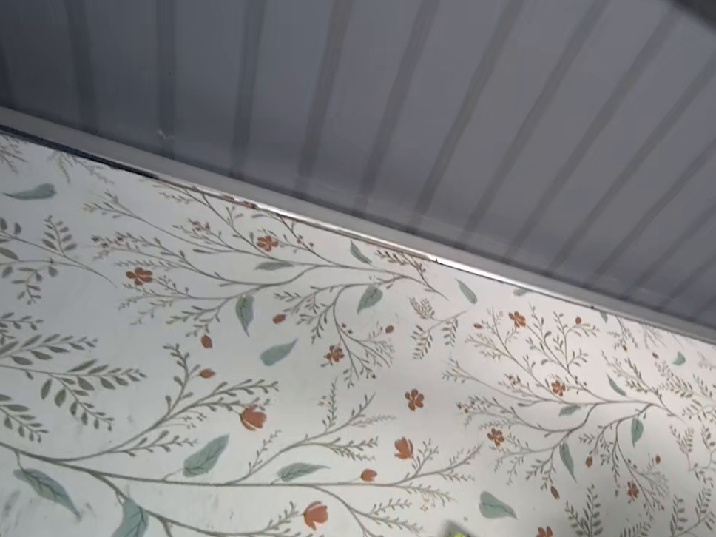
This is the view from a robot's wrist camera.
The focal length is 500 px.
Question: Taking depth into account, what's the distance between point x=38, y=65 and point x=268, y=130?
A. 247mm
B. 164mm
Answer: B

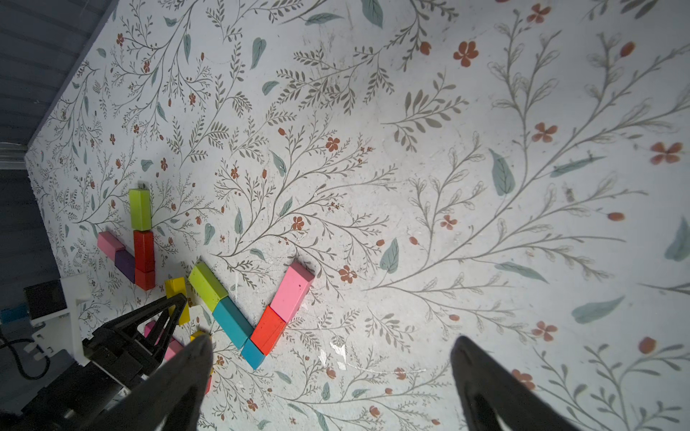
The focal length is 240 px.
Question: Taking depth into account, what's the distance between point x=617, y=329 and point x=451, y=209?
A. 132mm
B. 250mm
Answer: A

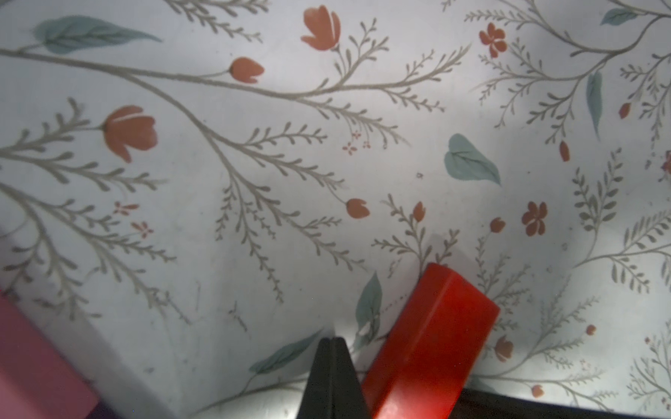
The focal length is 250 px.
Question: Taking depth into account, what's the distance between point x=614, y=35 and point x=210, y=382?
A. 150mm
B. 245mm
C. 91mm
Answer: B

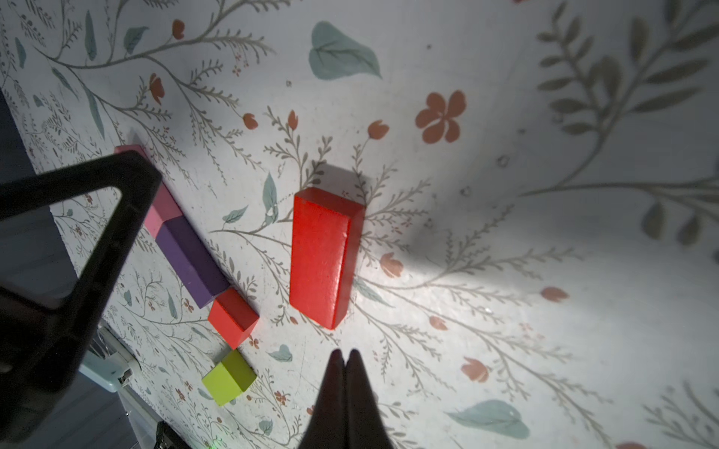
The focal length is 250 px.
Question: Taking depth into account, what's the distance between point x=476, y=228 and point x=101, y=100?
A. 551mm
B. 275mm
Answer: B

